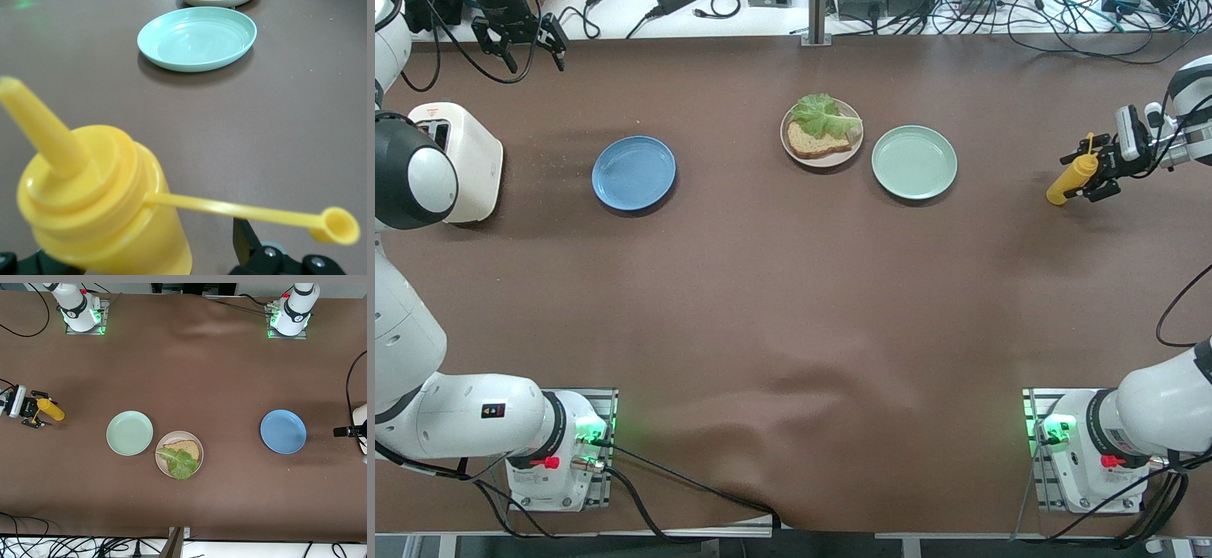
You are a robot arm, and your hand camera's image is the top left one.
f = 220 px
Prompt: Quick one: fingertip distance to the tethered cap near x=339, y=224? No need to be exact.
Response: My estimate: 0.12 metres.

